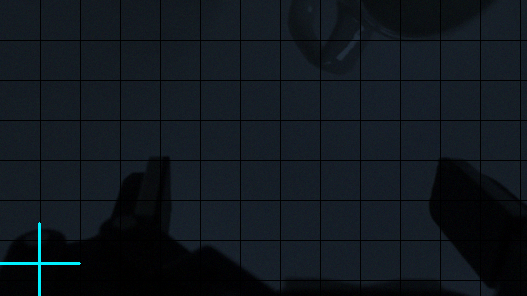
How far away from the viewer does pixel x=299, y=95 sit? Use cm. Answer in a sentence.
From the viewpoint of this photo, pixel x=299, y=95 is 33.2 cm away.
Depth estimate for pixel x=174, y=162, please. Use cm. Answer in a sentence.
The depth of pixel x=174, y=162 is 32.2 cm.
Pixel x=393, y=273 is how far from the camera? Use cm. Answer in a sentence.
Relative to the camera, pixel x=393, y=273 sits at a depth of 46.7 cm.
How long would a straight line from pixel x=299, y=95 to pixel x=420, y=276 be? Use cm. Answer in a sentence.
The distance of pixel x=299, y=95 from pixel x=420, y=276 is about 25.0 cm.
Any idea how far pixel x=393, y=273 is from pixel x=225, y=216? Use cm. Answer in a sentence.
Between pixel x=393, y=273 and pixel x=225, y=216, the distance is 19.1 cm.
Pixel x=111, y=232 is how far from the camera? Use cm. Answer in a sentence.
The estimated depth of pixel x=111, y=232 from the camera is 11.0 cm.
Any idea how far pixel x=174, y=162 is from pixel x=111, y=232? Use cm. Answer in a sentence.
A straight line from pixel x=174, y=162 to pixel x=111, y=232 would be 21.4 cm long.
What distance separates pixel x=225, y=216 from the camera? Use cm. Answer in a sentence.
Looking through the camera, pixel x=225, y=216 is about 36.2 cm away.
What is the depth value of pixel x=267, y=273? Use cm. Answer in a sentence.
The range from the camera to pixel x=267, y=273 is 41.1 cm.
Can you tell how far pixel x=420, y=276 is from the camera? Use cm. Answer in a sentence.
From where the picture was taken, pixel x=420, y=276 is about 48.4 cm away.
